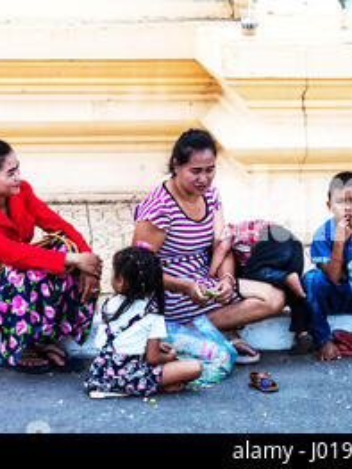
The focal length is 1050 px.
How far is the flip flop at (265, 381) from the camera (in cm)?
416.8
